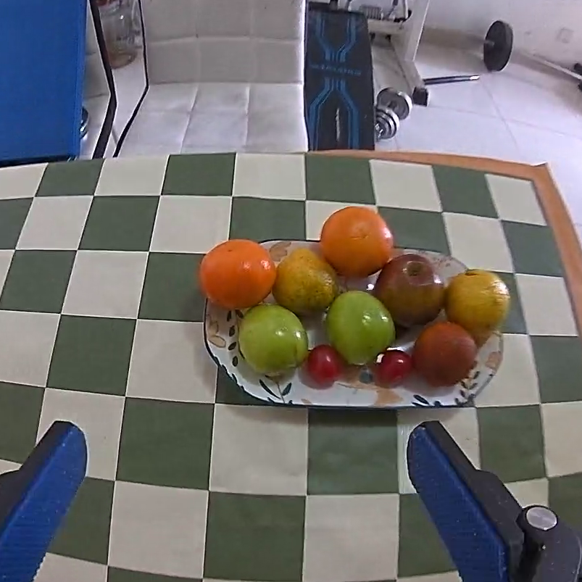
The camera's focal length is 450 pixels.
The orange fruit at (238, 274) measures 6.1 cm across.
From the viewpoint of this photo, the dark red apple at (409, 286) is 35.2 cm away.
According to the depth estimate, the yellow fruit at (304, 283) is 35.7 cm from the camera.
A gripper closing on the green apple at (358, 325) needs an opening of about 5.2 cm.
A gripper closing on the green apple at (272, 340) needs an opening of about 5.3 cm.
